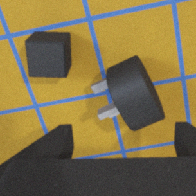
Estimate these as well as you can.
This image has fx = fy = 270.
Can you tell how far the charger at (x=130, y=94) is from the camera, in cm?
From the lens, the charger at (x=130, y=94) is about 15.9 cm away.
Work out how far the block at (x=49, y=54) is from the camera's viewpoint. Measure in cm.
The z-distance from the camera to the block at (x=49, y=54) is 16.9 cm.
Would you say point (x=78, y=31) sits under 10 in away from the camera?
yep
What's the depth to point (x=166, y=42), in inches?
The z-distance from the camera to point (x=166, y=42) is 7.3 in.
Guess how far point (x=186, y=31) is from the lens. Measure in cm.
From the viewpoint of this photo, point (x=186, y=31) is 18.0 cm away.
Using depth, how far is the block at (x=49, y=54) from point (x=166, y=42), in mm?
From the block at (x=49, y=54) to point (x=166, y=42) it is 80 mm.
